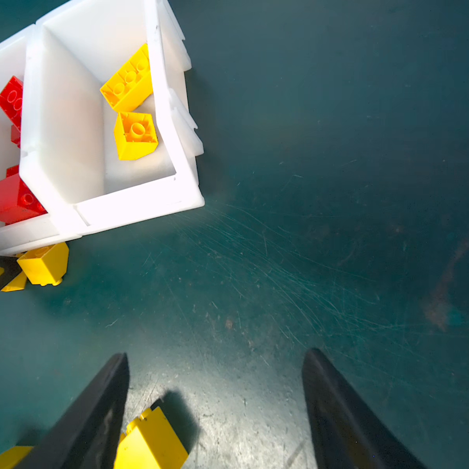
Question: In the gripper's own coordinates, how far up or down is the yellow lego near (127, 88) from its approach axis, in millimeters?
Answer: 77mm up

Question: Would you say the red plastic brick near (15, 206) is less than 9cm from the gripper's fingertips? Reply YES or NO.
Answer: NO

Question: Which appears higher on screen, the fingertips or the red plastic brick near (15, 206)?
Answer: the red plastic brick near (15, 206)

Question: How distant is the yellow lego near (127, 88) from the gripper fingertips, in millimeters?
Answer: 246mm

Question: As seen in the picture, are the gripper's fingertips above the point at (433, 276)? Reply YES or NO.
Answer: NO

